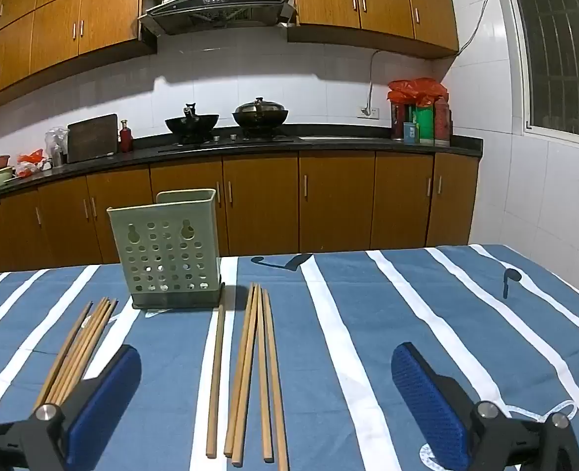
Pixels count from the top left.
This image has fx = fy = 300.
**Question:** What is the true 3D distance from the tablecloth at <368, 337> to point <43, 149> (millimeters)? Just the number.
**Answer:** 2535

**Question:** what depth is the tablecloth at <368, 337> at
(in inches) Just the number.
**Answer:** 12.7

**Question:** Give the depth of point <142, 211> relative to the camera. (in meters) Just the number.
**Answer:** 0.319

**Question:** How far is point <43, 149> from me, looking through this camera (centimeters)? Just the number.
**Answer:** 169.9

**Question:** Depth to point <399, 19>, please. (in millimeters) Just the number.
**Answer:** 1459

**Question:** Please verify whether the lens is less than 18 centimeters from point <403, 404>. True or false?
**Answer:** false

